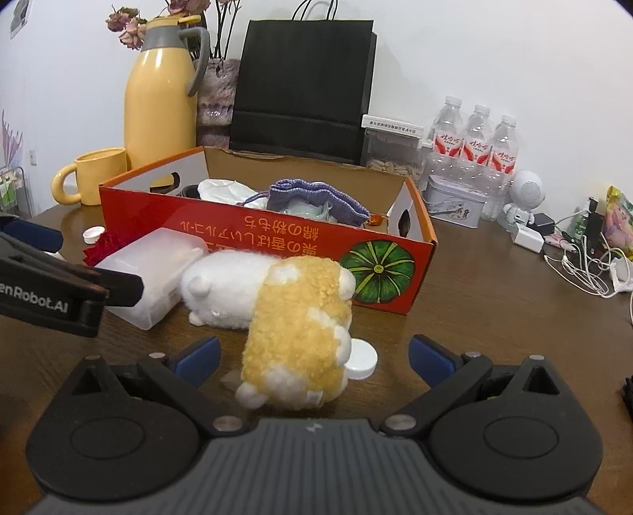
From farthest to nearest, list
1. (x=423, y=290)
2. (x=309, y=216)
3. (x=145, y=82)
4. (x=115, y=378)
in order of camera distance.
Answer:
(x=145, y=82), (x=423, y=290), (x=309, y=216), (x=115, y=378)

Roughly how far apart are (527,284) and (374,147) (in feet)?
1.08

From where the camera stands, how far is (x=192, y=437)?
4.8 cm

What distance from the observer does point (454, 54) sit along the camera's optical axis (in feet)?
1.42

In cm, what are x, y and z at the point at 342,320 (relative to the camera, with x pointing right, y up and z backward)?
(1.4, -3.0, -15.8)

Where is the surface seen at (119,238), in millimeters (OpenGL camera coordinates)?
(-181, 25, -228)

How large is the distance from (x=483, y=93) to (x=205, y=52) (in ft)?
1.73

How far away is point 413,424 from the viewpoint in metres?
0.06

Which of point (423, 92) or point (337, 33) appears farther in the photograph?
point (423, 92)

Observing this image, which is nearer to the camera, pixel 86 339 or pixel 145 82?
pixel 86 339

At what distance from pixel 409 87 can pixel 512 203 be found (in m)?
0.32

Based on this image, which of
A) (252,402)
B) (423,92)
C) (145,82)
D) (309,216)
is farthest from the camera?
(423,92)

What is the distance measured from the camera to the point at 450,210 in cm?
46.4

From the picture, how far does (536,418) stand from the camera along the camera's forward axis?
0.05 meters

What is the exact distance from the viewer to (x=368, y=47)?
386mm

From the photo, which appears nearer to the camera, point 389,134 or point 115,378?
point 115,378

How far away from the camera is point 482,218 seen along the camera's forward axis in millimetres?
539

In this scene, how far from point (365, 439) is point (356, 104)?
50.2cm

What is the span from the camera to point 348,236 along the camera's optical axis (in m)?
0.21

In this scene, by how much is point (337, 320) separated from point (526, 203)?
0.55 m

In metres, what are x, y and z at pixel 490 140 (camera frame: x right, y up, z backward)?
(0.347, 0.248, -0.474)

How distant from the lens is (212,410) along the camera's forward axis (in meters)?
0.06

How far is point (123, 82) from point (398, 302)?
0.97 metres
